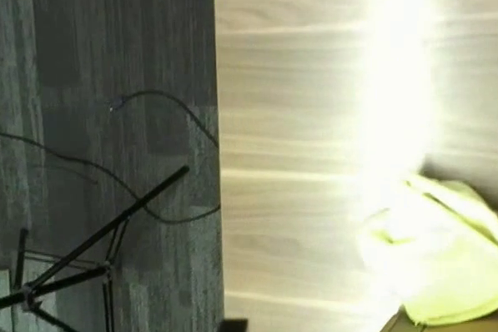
1. Which image half, left or right, should the arm drop a lid in so it shares a side with the yellow towel at pixel (443,249)?
(A) right
(B) left
A
2. Suppose the yellow towel at pixel (443,249) gets bumped leftward in the photo. Does that move it toward the centre?
(A) yes
(B) no
A
